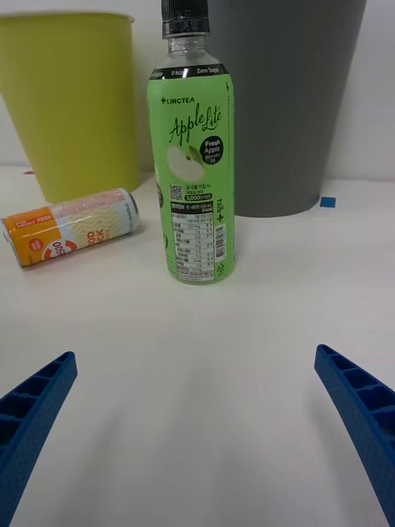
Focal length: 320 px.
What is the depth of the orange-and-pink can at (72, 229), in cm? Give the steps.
Real size ≈ 5.1 cm
Edges: (64, 202), (79, 249)
Size in the image = sqrt((79 - 64)^2 + (249 - 202)^2) = 49 px
Depth = focal length * real size / size in the image = 320 * 5.1 / 49 = 33.3 cm
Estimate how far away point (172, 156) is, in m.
0.229
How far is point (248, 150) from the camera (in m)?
0.356
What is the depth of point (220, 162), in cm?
23.4
